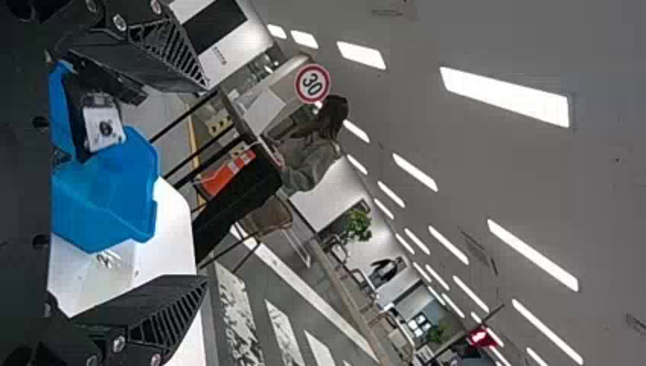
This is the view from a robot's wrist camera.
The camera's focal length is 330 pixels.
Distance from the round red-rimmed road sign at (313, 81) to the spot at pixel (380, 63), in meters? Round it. 0.9
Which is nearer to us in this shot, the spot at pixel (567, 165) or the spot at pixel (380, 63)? spot at pixel (567, 165)
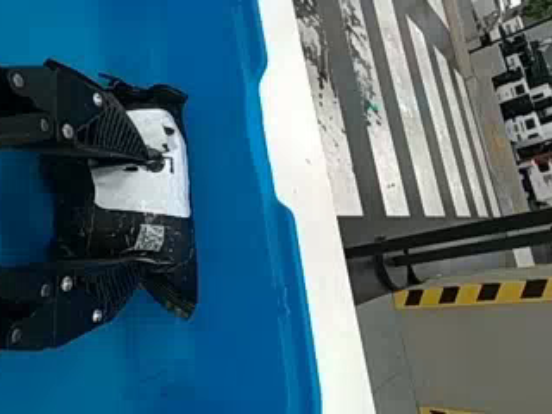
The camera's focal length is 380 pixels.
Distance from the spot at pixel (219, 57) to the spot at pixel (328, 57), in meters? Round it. 2.1
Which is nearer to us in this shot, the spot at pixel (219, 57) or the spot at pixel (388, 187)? spot at pixel (219, 57)
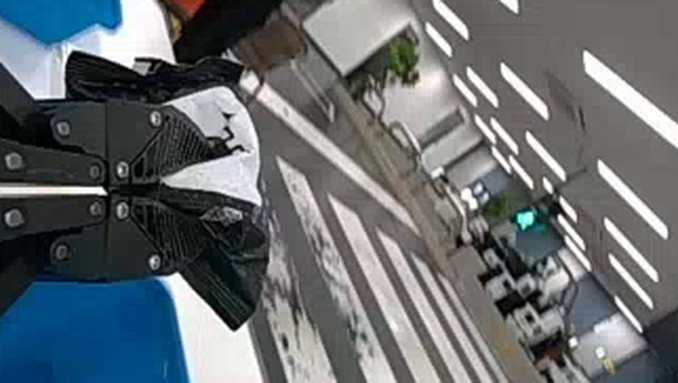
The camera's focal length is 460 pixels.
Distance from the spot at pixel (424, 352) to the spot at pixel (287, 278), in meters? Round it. 1.7
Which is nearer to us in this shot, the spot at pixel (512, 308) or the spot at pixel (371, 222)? spot at pixel (371, 222)
